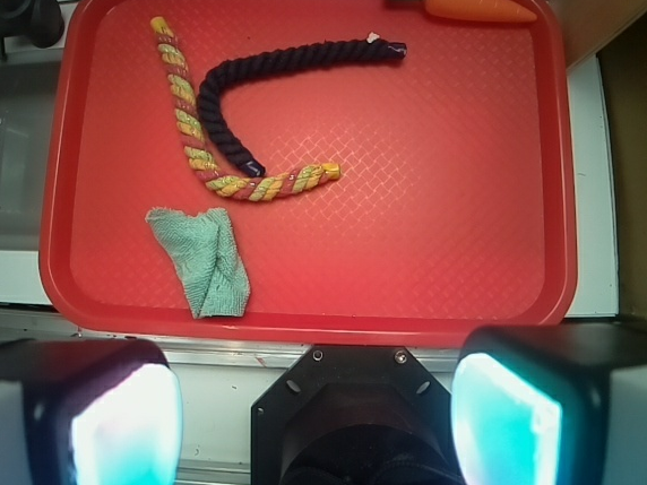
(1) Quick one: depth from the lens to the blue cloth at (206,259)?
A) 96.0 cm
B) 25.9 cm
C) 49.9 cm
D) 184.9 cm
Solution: B
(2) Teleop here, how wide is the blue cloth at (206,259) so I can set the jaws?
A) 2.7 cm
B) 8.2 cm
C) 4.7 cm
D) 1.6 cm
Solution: C
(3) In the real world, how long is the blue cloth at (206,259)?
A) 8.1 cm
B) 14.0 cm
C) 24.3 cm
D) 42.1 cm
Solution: A
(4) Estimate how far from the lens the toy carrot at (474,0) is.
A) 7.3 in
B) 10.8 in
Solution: B
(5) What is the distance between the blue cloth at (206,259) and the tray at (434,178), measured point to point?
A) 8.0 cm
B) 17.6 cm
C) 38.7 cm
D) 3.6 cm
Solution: B
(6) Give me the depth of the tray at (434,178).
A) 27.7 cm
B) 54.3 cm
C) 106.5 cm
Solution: A
